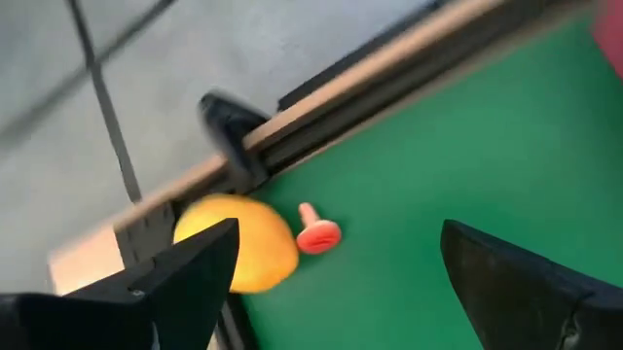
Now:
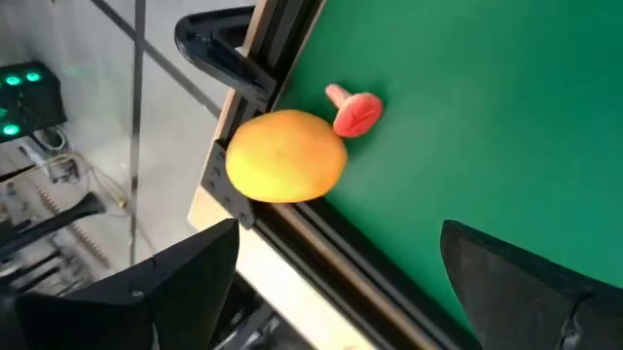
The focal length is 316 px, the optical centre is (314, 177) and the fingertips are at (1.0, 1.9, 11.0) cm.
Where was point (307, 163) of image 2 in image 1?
[264, 256]
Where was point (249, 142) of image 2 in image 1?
[220, 212]
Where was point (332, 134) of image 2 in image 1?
[293, 243]
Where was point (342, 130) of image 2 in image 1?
[303, 244]
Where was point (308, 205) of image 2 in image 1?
[225, 297]
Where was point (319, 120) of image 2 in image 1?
[286, 226]
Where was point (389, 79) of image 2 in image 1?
[353, 220]
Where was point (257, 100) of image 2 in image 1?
[241, 182]
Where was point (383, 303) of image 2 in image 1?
out of view
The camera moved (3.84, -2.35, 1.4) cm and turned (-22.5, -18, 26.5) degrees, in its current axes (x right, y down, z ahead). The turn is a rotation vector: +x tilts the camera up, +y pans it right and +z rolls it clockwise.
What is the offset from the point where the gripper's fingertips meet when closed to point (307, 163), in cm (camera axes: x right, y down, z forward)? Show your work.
Same point in image 1: (264, 256)
Lens distortion: small
Without the rotation = (264, 256) rotated by (22.5, 18, -26.5) degrees = (373, 124)
Disparity in x = 373 − 307 = 66 px
Pixels from centre = 373 − 314 = 59 px
Depth = (focal length × move right − pixels from centre × move ahead) / disparity = (316 × 3.84 − 59 × 1.4) / 66 = (1213.44 − 82.6) / 66 = 1130.84 / 66 = 17.1 cm
Right of the camera = (x − centre x) × depth / focal length = (307 − 314) × 17.1 / 316 = -0.4 cm
Down from the camera = (y − centre y) × depth / focal length = (163 − 177) × 17.1 / 316 = -0.8 cm
Offset = (right, down, depth) − fingertips = (-0.4, -0.8, 17.1) − (1.0, 1.9, 11.0) = (-1.4, -2.7, 6.1) cm
Would the fingertips close on that exact spot? no
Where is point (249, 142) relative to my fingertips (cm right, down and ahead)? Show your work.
Same point in image 1: (220, 212)
Lens distortion: small
Without the rotation = (220, 212) rotated by (22.5, 18, -26.5) degrees = (315, 105)
Disparity in x = 315 − 249 = 66 px
Pixels from centre = 315 − 314 = 1 px
Depth = (focal length × move right − pixels from centre × move ahead) / disparity = (316 × 3.84 − 1 × 1.4) / 66 = (1213.44 − 1.4) / 66 = 1212.04 / 66 = 18.4 cm
Right of the camera = (x − centre x) × depth / focal length = (249 − 314) × 18.4 / 316 = -3.8 cm
Down from the camera = (y − centre y) × depth / focal length = (142 − 177) × 18.4 / 316 = -2.0 cm
Offset = (right, down, depth) − fingertips = (-3.8, -2.0, 18.4) − (1.0, 1.9, 11.0) = (-4.8, -3.9, 7.4) cm
Would the fingertips close on that exact spot? no
